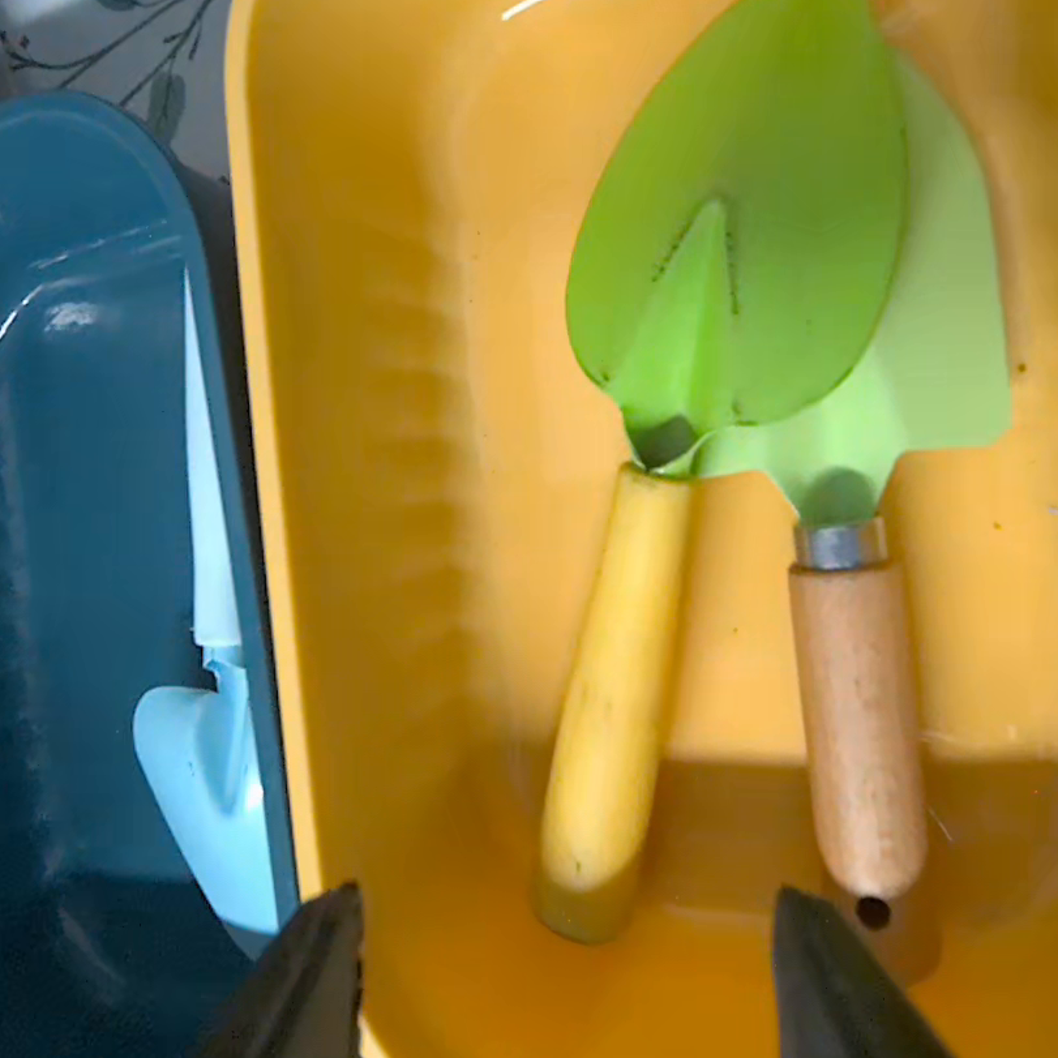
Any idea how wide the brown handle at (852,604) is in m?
To fit around the brown handle at (852,604), the fingers should spread 0.022 m.

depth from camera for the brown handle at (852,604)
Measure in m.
The depth of the brown handle at (852,604) is 0.173 m.

